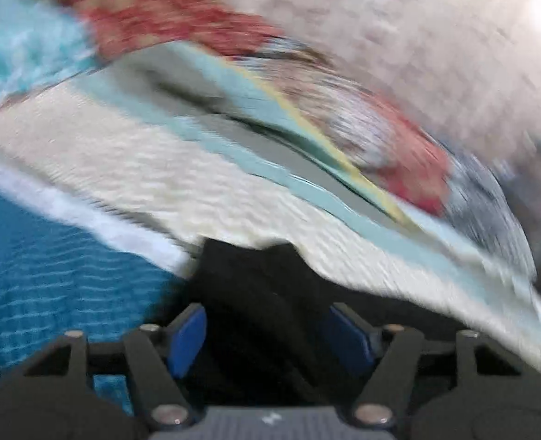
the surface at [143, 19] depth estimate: 0.703 m.
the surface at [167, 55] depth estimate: 0.707 m.
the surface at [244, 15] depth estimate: 0.982 m.
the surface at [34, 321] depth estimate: 0.197 m.
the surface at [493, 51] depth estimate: 1.161 m.
